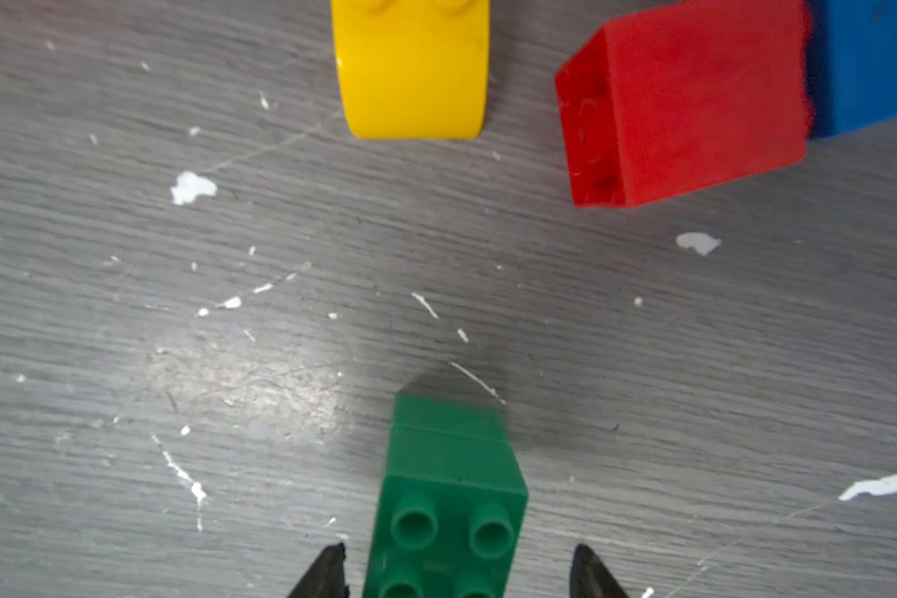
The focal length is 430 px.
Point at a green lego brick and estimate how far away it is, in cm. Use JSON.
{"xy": [455, 494], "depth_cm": 9.0}
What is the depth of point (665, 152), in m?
0.08
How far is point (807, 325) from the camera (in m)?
0.13
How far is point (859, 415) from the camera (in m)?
0.14
